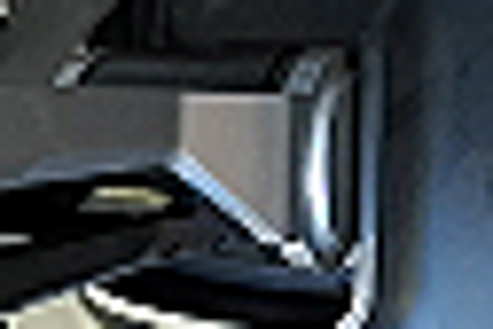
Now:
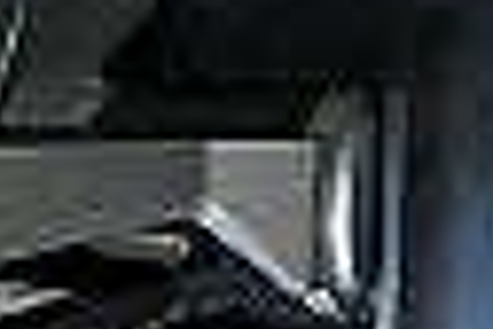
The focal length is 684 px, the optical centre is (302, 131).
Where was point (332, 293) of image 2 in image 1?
[308, 245]
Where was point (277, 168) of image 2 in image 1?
[251, 121]
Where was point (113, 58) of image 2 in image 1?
[98, 26]
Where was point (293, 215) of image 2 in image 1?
[268, 167]
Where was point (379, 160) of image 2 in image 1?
[356, 120]
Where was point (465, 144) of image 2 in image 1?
[442, 103]
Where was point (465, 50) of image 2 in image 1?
[442, 11]
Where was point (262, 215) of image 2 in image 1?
[236, 166]
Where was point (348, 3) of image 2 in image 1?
out of view
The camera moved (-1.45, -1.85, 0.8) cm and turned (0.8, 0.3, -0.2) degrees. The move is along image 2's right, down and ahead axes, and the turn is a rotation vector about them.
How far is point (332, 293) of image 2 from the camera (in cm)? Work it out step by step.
Same point in image 1: (308, 245)
Lens distortion: small
Corrected for the turn = (308, 245) rotated by (-0.8, -0.3, 0.2) degrees = (304, 255)
Shift in y = 255 − 293 = -38 px
Pixels from centre = 255 − 131 = 124 px
Depth = (focal length × move down − pixels from centre × move ahead) ÷ shift = (684 × (-1.85) − 124 × 0.8) ÷ (-38) = (-1265.4 − 99.2) ÷ (-38) = -1364.6 ÷ (-38) = 35.9 cm
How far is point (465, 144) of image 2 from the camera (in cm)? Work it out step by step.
Same point in image 1: (442, 103)
Lens distortion: small
Corrected for the turn = (442, 103) rotated by (-0.8, -0.3, 0.2) degrees = (438, 113)
Shift in y = 113 − 144 = -31 px
Pixels from centre = 113 − 131 = -18 px
Depth = (focal length × move down − pixels from centre × move ahead) ÷ shift = (684 × (-1.85) − (-18) × 0.8) ÷ (-31) = (-1265.4 − (-14.4)) ÷ (-31) = -1251 ÷ (-31) = 40.4 cm
